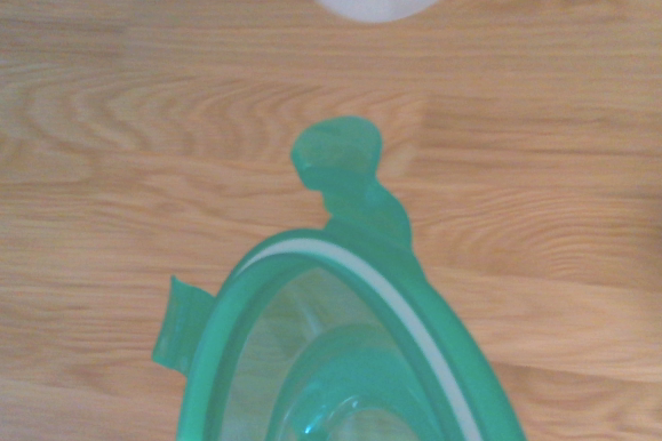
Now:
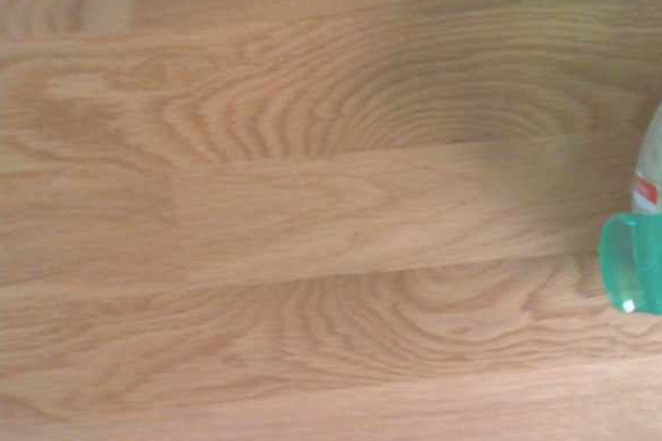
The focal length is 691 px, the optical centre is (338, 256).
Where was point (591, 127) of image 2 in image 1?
out of view
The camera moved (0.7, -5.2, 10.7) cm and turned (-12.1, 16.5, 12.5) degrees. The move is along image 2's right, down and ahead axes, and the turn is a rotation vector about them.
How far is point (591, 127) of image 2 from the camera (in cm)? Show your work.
Match in image 1: out of view, so can't triangulate
Estimated depth ≈ 30.1 cm
